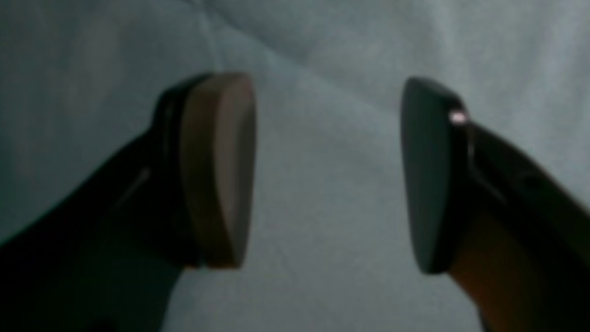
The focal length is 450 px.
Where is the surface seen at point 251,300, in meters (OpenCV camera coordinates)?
(-0.021, 0.066, 0.232)

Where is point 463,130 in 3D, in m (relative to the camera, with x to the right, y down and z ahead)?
(0.031, -0.007, 0.081)

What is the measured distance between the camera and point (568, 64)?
0.284 metres

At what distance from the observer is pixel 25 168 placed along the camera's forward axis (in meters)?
0.203

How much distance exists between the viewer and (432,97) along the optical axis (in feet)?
0.293

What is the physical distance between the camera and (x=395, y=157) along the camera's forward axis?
252mm

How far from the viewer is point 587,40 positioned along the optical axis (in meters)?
0.289

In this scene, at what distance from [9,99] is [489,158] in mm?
201

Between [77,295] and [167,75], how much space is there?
0.166 metres

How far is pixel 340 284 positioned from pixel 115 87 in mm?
149

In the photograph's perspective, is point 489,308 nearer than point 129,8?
Yes

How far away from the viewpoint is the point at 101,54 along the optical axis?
0.687 ft

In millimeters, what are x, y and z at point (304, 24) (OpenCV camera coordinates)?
(6, -75, 235)

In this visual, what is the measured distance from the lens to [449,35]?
0.260m

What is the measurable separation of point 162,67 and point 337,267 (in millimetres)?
135

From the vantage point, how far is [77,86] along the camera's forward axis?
0.680ft

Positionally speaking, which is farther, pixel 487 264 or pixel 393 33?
pixel 393 33

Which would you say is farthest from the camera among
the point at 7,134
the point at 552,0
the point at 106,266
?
the point at 552,0

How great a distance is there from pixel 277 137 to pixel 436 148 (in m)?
0.152

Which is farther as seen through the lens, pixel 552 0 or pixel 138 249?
pixel 552 0

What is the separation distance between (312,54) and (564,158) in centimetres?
18.2

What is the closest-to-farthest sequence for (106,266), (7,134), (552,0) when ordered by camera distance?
(106,266) → (7,134) → (552,0)

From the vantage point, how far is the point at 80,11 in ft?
0.676
